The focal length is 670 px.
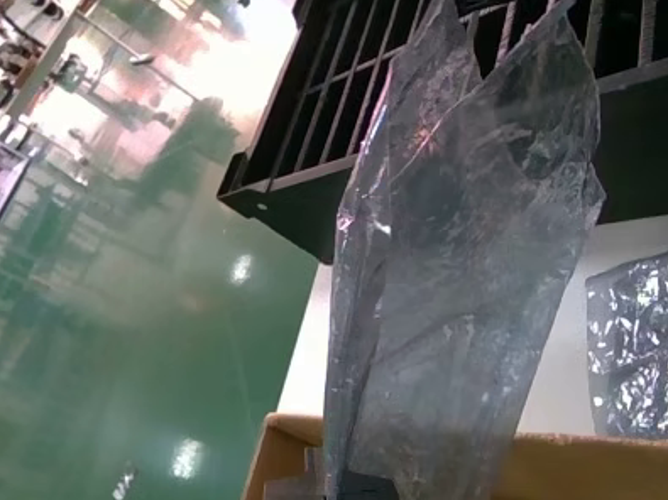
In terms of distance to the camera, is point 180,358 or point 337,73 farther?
point 180,358

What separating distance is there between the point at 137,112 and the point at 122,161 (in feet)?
1.605

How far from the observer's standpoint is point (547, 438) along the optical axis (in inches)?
12.36

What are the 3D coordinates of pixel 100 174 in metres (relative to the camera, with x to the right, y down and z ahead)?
(-1.685, -0.542, 4.690)

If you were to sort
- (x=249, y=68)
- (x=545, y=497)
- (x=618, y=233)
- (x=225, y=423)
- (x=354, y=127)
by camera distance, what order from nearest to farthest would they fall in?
(x=545, y=497) < (x=618, y=233) < (x=354, y=127) < (x=225, y=423) < (x=249, y=68)

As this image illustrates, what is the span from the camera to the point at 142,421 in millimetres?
2631

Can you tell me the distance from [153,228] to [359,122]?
10.146 ft

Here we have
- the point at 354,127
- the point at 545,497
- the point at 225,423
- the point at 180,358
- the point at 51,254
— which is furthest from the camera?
the point at 51,254

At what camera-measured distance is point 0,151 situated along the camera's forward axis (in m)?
6.086

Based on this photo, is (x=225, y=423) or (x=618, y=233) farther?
(x=225, y=423)

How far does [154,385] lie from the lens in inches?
106.61

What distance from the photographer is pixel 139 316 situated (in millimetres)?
3152

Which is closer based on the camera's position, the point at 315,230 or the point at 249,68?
the point at 315,230

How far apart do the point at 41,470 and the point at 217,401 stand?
1.293 metres

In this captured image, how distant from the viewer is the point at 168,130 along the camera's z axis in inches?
163.01

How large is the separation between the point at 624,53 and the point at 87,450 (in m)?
2.849

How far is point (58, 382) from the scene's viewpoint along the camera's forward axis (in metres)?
3.434

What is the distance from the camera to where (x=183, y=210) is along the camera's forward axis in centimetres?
339.5

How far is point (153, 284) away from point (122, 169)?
148.6 centimetres

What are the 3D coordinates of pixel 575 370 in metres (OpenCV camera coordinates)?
(0.172, 0.086, 0.486)

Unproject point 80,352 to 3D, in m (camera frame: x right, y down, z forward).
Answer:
(-1.331, 0.536, 3.429)

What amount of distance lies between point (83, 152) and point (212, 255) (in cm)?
283.4

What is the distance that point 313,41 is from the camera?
0.745m
